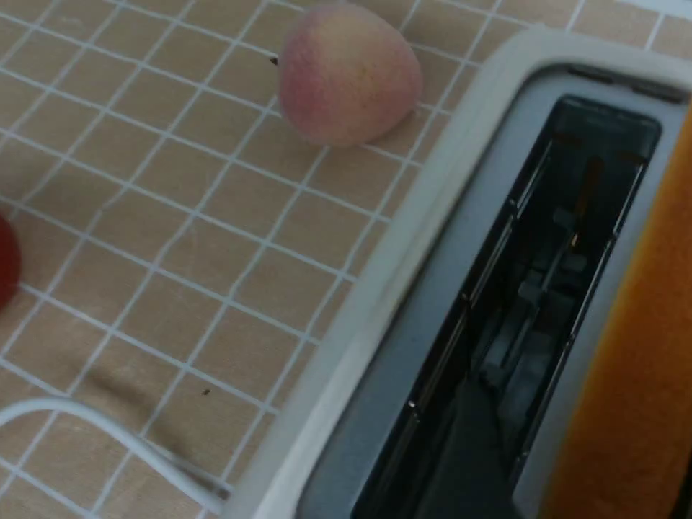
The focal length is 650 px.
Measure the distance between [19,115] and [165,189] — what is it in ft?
0.449

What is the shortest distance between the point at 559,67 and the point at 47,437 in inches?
12.41

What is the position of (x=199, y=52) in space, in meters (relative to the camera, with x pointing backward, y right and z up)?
(-0.467, -0.101, 0.143)

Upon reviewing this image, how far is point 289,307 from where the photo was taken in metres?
0.365

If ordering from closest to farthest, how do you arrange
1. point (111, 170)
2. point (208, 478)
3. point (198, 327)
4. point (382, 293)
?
point (382, 293) → point (208, 478) → point (198, 327) → point (111, 170)

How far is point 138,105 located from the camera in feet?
1.493

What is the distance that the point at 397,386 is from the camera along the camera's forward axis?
0.502ft

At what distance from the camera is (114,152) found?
1.446 ft

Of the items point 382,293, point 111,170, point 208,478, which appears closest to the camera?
point 382,293

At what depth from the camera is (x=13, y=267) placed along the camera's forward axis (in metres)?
0.367

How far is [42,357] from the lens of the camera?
0.381 metres

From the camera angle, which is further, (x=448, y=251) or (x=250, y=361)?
(x=250, y=361)

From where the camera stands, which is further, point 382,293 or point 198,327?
point 198,327

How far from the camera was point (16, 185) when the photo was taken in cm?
44.5

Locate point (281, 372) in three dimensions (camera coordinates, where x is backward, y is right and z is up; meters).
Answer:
(-0.348, -0.034, -0.060)

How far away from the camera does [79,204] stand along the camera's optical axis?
16.80 inches

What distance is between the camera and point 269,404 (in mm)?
341

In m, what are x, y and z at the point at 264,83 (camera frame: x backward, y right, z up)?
(-0.442, -0.053, 0.116)

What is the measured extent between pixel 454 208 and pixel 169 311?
9.75 inches

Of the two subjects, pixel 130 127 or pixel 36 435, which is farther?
pixel 130 127

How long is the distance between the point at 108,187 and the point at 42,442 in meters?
0.159

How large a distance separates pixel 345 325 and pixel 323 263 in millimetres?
211

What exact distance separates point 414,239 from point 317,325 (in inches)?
7.65
